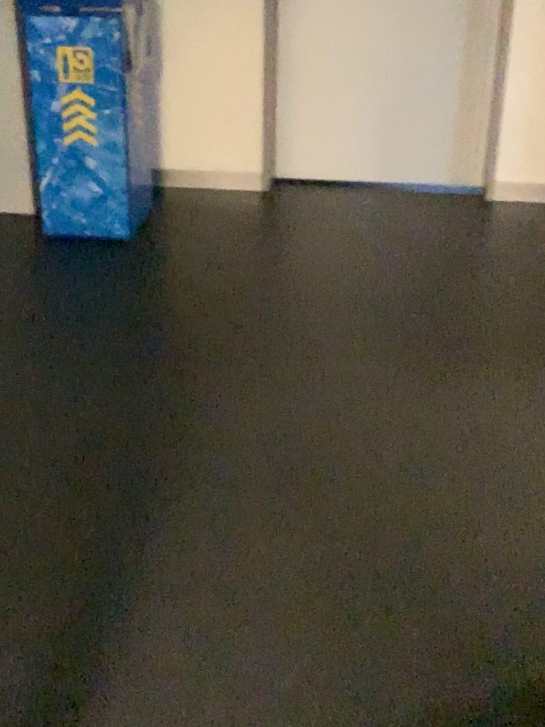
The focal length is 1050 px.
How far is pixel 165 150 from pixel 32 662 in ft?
9.11

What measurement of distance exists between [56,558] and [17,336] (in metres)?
1.11

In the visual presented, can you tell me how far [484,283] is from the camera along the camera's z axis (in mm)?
3658

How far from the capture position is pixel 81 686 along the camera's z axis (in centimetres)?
201

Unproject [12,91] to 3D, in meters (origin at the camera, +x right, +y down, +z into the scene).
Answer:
(-1.01, -1.06, 3.99)

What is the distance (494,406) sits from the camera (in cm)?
295

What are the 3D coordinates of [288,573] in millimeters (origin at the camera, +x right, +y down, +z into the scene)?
(32, 448, 2321)

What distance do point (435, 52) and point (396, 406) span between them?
1.94 m

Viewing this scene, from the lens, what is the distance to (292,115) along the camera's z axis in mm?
4449

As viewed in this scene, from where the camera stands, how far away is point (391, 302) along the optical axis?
11.5 ft

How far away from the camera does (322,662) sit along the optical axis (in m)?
2.09

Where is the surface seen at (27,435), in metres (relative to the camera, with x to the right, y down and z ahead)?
(-0.65, 0.19, 2.77)

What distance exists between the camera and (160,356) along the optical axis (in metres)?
3.17

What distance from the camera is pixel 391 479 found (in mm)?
2635

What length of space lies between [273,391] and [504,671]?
113cm

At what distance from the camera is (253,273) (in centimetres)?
370
